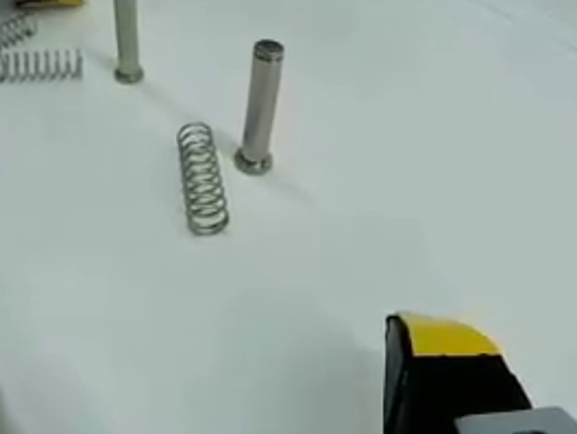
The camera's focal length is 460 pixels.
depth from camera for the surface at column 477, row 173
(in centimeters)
approximately 23.1 cm

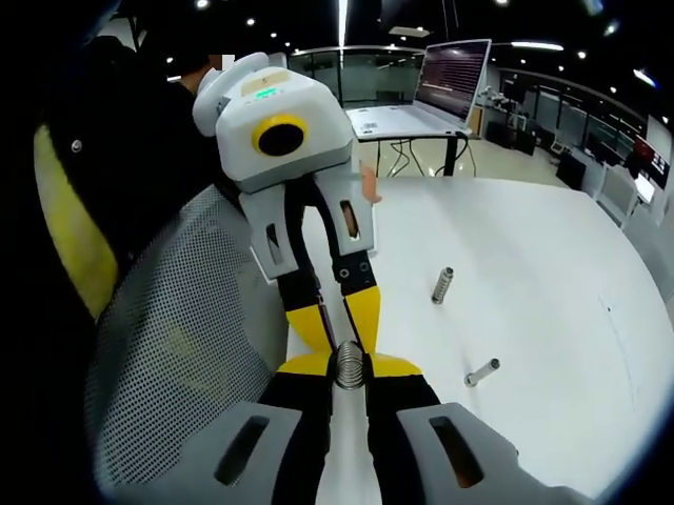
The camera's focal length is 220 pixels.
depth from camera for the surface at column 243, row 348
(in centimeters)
approximately 21.4 cm

